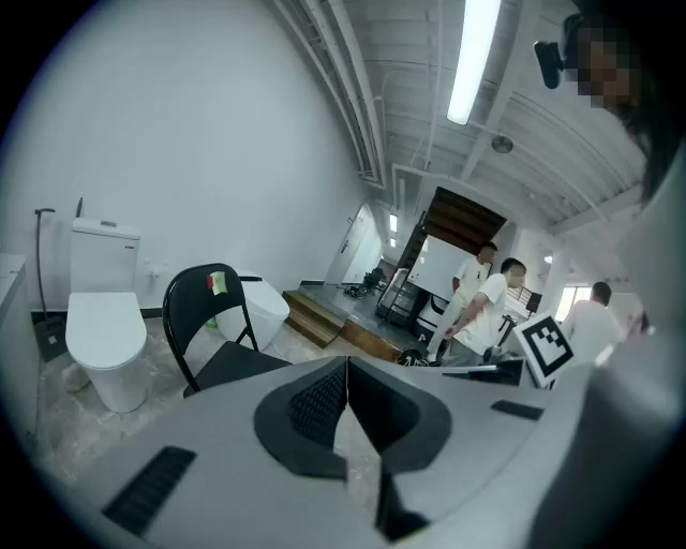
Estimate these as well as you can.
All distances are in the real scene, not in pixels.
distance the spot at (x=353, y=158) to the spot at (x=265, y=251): 205.2cm
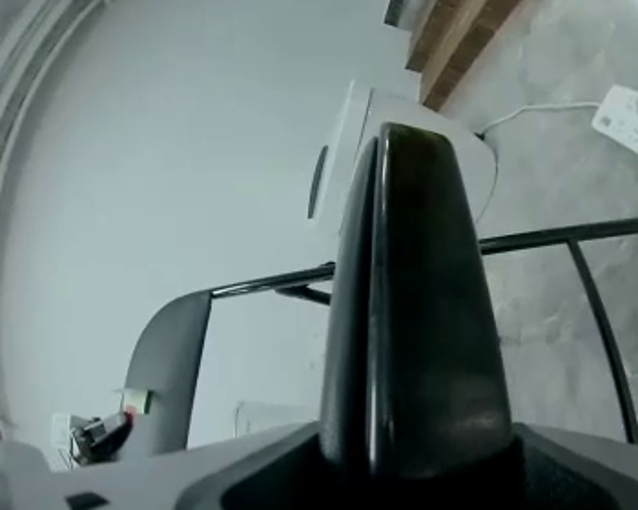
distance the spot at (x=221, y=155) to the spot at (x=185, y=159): 20.0cm
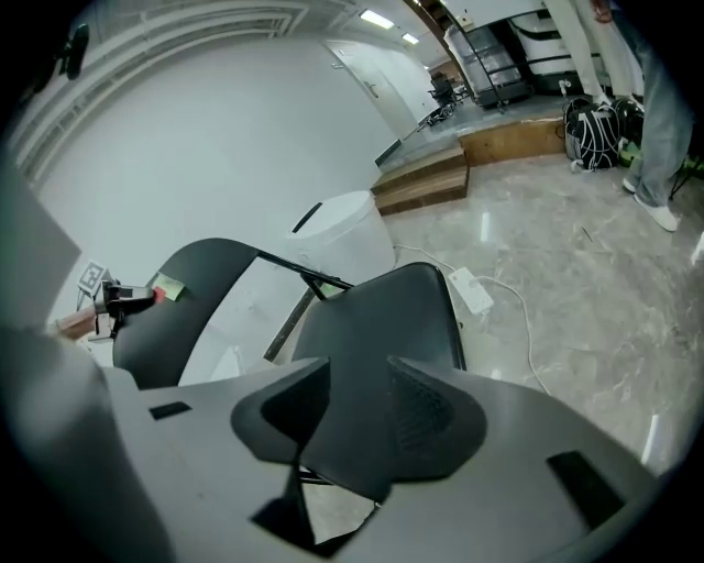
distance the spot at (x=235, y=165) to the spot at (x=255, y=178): 18.4cm
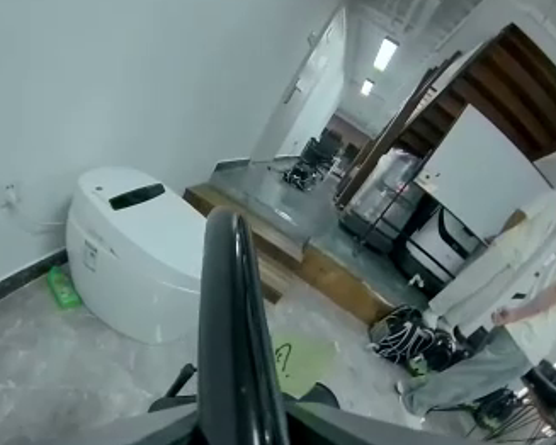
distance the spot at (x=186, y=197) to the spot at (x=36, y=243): 121.3cm
